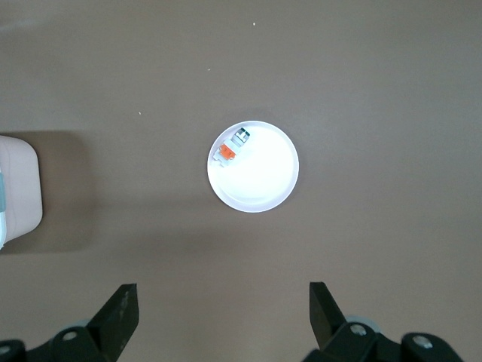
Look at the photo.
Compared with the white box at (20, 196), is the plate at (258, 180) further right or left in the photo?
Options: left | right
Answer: right
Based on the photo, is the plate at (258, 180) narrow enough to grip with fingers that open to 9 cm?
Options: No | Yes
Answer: No
